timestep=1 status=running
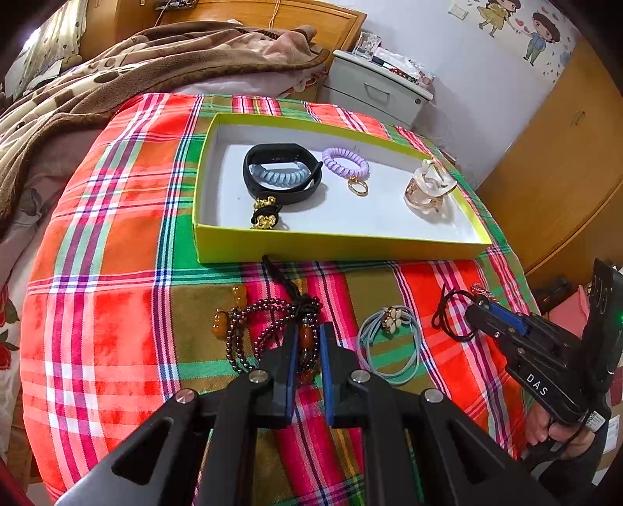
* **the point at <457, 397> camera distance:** 0.13m.
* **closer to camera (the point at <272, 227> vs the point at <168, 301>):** The point at <168, 301>.
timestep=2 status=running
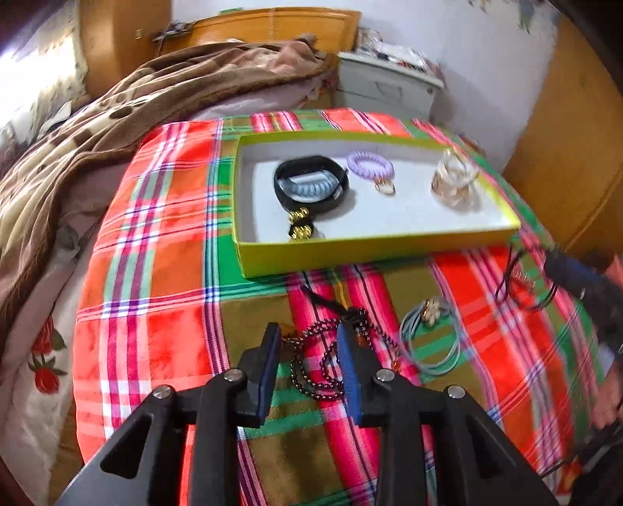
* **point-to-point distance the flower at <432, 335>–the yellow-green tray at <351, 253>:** 0.08m.
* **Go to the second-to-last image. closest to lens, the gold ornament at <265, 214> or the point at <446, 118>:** The gold ornament at <265, 214>.
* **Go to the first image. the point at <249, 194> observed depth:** 0.17m.
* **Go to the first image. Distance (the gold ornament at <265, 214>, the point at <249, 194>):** 0.03m.
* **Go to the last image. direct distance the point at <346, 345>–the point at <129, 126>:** 0.51m.
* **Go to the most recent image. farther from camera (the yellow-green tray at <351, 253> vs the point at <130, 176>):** The point at <130, 176>.
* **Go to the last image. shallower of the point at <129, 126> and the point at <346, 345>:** The point at <346, 345>.
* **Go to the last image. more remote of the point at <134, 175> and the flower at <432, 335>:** The point at <134, 175>.
